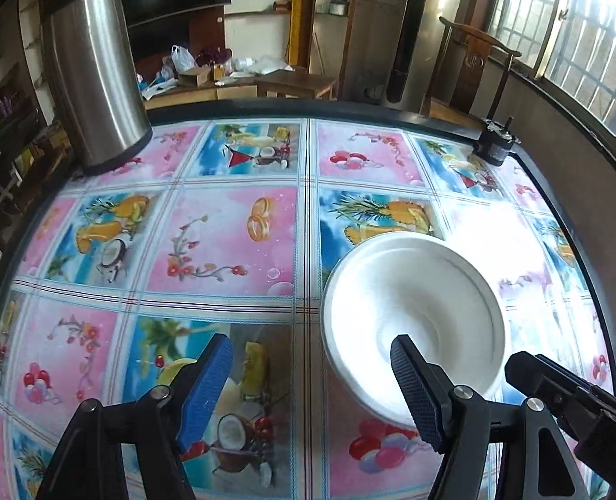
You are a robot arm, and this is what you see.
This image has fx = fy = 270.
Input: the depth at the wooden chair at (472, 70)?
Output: 0.953 m
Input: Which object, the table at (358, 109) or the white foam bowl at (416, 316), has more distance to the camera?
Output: the table
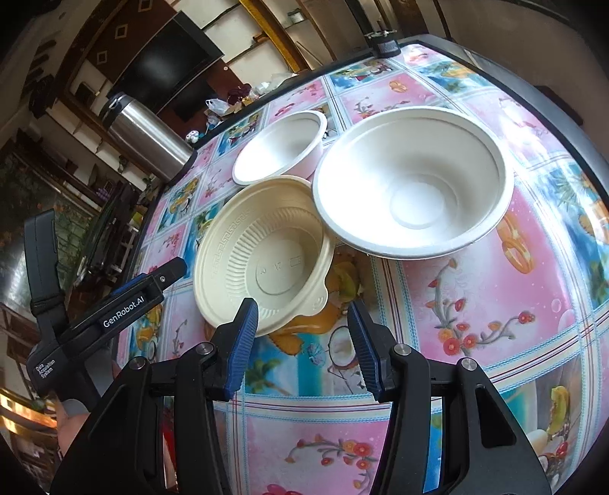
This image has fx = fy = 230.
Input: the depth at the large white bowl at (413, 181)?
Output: 0.191 m
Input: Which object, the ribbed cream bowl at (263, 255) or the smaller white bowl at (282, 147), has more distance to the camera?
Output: the smaller white bowl
